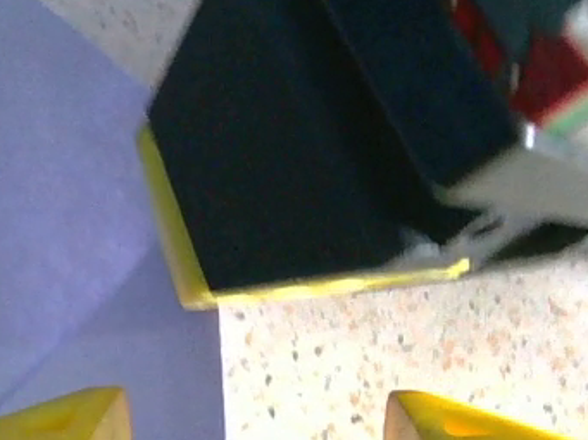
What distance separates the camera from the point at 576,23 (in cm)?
5.2

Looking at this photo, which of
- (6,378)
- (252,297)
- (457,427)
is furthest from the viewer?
(6,378)

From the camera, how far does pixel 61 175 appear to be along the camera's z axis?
198mm

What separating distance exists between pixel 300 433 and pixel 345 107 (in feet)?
0.356

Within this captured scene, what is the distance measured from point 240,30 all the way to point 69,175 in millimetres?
116

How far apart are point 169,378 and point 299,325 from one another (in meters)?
0.038

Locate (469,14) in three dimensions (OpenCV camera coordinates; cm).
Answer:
(1.5, -1.8, 5.7)

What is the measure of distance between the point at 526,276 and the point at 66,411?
0.524ft

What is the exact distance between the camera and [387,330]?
0.193 metres

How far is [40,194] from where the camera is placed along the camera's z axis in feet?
0.636

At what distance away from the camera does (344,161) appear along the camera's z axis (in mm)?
89

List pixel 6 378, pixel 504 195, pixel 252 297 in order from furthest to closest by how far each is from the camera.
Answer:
pixel 6 378 → pixel 252 297 → pixel 504 195

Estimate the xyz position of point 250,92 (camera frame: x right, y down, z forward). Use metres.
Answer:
(-0.006, -0.019, 0.099)

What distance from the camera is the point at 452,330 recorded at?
0.196 metres

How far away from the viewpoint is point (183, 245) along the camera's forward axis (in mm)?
109

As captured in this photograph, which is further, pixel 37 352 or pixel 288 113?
pixel 37 352

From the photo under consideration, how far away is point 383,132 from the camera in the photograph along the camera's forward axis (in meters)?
0.093

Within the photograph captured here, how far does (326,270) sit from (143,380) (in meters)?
0.101

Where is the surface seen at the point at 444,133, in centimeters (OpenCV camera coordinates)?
(1.2, -0.7, 5.5)

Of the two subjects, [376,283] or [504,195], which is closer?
[504,195]

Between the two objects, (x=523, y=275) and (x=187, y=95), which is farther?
(x=523, y=275)

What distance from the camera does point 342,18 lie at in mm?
62
